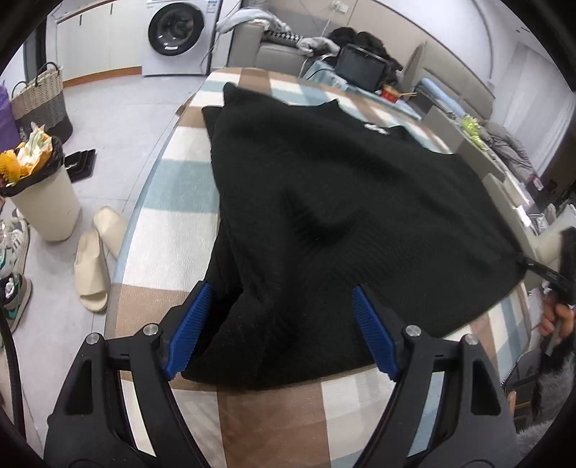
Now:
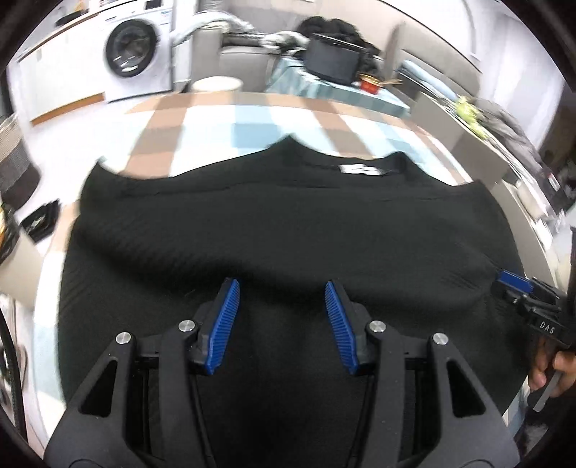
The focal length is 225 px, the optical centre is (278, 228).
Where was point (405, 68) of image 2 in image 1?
[423, 85]
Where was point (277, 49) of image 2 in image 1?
[311, 52]
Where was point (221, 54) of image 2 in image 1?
[259, 49]
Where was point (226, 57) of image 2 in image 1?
[264, 52]
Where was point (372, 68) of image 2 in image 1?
[393, 80]
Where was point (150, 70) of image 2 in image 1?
[189, 53]
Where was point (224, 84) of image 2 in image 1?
hidden
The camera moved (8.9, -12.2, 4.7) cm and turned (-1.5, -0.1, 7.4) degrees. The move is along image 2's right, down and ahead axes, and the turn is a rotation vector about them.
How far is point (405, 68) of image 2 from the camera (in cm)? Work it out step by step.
In image 1: (423, 85)
Lens distortion: too large to triangulate
Depth: about 223.9 cm
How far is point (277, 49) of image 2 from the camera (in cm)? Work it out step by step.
In image 1: (311, 52)
Lens distortion: too large to triangulate
Depth: about 132.6 cm
